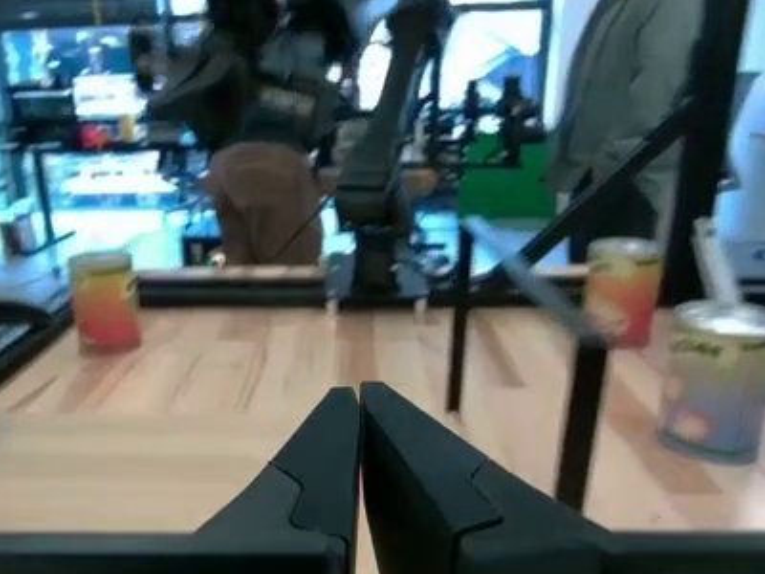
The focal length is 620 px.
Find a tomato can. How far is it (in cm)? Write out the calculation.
Location: (624, 257)
Endpoints: (623, 238), (623, 347)
Apparent size = 347 - 238 = 109 px
True size: about 10.9 cm
Depth = focal length * true size / apparent size = 620 * 10.9 / 109 = 62.0 cm
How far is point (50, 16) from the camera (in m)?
3.879
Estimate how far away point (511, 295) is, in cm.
74.6
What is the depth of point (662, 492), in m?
0.401
